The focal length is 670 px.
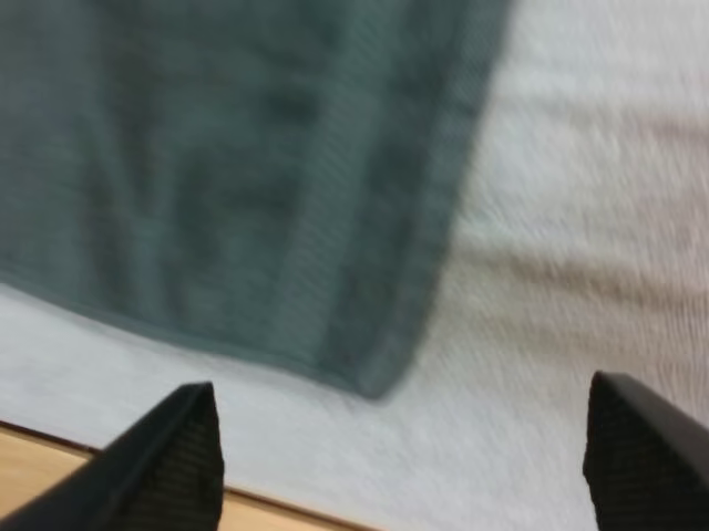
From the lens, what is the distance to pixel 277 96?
1.042ft

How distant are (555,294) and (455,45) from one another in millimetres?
118

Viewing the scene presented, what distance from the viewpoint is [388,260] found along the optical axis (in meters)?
0.31

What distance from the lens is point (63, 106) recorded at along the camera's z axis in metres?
0.34

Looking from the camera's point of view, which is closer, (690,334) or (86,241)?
(690,334)

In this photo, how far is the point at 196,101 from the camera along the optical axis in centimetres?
32.8

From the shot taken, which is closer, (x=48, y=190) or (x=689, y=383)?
(x=689, y=383)

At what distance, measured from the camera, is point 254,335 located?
0.32 metres

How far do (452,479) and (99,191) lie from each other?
0.727 feet

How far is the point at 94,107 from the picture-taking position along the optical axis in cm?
34.1

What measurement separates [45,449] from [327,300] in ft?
0.55

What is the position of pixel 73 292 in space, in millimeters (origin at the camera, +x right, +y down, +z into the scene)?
(-147, 8, 346)

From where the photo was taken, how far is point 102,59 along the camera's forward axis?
0.34 meters

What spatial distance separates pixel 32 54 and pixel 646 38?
29.5cm

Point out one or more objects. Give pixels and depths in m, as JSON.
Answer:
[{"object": "wooden worktop", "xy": [33, 467], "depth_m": 0.350}]

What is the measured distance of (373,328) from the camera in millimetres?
310

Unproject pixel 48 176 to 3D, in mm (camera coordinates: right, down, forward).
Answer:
(-161, -51, 348)

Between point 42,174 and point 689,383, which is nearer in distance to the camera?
point 689,383
